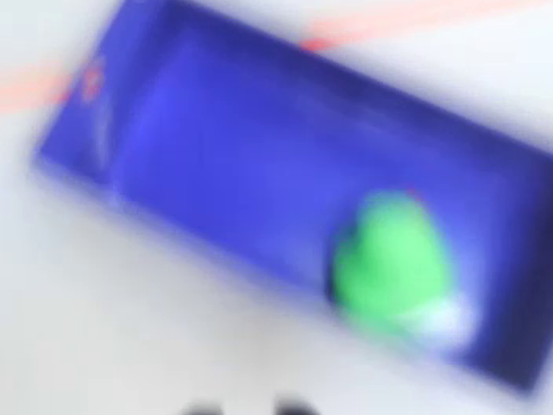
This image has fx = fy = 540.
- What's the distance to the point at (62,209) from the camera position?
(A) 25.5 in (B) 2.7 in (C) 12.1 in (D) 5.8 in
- (C)
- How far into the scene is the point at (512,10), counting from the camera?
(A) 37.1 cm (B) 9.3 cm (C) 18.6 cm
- (A)
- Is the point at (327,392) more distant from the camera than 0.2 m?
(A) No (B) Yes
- (B)
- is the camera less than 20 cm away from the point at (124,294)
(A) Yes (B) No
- (B)
